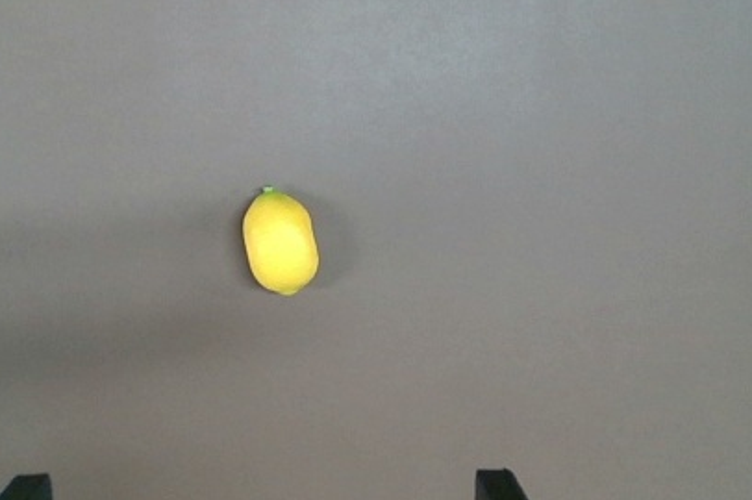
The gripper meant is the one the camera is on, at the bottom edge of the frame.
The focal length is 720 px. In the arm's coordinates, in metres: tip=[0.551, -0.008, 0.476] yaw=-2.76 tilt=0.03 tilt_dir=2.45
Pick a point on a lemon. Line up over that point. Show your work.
Lemon: at (278, 228)
Spot straight below the gripper: (288, 221)
Offset right in the picture ≈ -0.008 m
Offset up in the picture ≈ -0.006 m
Picture right, in the arm's axes = (cos(yaw), sin(yaw)) = (cos(-2.76), sin(-2.76)) = (-0.928, -0.372)
Picture up, in the arm's axes = (-sin(yaw), cos(yaw)) = (0.372, -0.928)
Move = offset right * picture right + offset up * picture up = -0.008 * (-0.928, -0.372) + (-0.006) * (0.372, -0.928) = (0.005, 0.009) m
Target = tip + move = (0.551, -0.008) + (0.005, 0.009) = (0.556, 0.001) m
Length of the move = sqrt(0.005^2 + 0.009^2) = 0.010 m
Already lined up (within 0.02 m)? 0.010 < 0.02, so yes
